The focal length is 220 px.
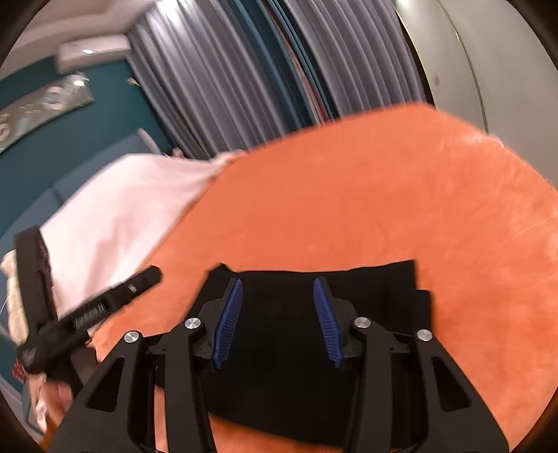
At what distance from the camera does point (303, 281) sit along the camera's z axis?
0.260 meters

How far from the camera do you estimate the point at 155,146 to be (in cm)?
153.4

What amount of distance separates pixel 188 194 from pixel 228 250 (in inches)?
22.92

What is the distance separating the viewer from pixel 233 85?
1441mm

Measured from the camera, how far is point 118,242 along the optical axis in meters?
0.592

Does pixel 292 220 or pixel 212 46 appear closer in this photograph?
pixel 292 220

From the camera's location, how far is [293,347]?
0.656 ft

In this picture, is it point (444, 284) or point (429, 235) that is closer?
point (444, 284)

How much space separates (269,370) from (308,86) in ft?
5.363

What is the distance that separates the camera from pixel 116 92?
1.297 metres

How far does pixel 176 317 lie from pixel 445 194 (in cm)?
52.8

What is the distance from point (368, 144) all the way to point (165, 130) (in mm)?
2054

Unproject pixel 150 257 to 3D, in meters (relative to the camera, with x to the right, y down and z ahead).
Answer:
(-0.428, 0.104, 0.624)

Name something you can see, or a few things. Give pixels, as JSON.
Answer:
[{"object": "pants", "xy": [380, 296]}]

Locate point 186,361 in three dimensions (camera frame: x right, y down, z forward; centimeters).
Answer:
(-3.3, 4.8, 6.1)

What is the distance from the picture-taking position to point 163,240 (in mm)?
701

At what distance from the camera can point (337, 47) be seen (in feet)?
3.504
